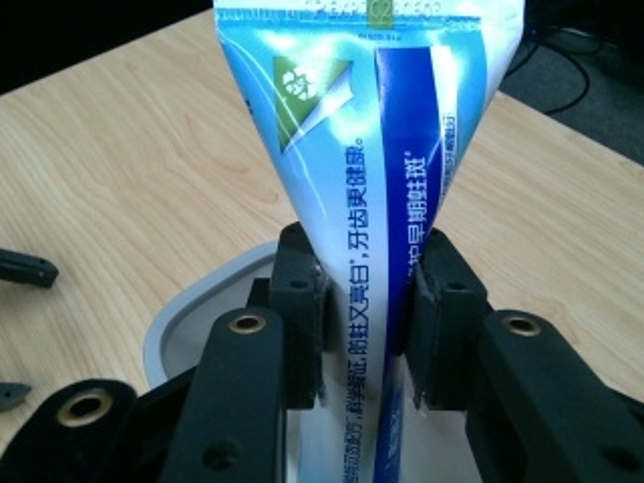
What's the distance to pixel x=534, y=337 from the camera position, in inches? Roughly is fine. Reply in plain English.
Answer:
Close to 3 inches.
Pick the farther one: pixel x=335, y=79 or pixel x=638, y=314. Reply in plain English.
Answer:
The more distant is pixel x=638, y=314.
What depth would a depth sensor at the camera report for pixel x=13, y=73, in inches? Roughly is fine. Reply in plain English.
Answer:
Roughly 21 inches from the viewpoint.
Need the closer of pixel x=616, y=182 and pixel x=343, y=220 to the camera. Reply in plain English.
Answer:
That's pixel x=343, y=220.
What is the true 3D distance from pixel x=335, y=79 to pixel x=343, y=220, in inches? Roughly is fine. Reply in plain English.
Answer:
It comes to 1 inch.
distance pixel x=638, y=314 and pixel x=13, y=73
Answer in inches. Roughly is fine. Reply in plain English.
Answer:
approx 27 inches
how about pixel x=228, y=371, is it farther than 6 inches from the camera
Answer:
no
